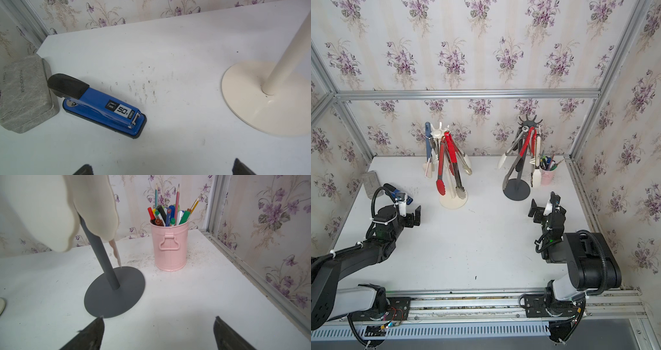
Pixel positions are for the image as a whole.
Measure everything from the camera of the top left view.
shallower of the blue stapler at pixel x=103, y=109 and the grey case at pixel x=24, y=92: blue stapler
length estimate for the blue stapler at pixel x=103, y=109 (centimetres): 15
